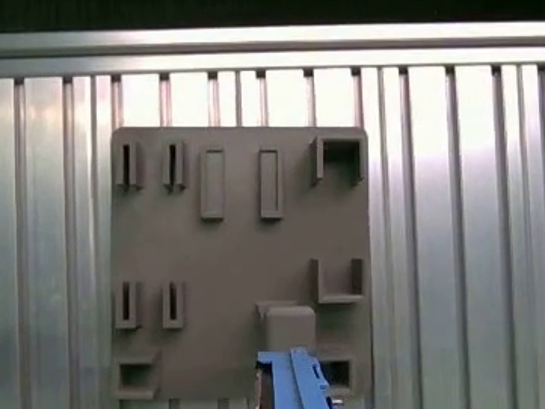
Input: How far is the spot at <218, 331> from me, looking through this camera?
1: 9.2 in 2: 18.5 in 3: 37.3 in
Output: 2
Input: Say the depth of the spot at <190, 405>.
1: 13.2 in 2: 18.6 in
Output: 2
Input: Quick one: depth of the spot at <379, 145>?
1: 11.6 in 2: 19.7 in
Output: 2
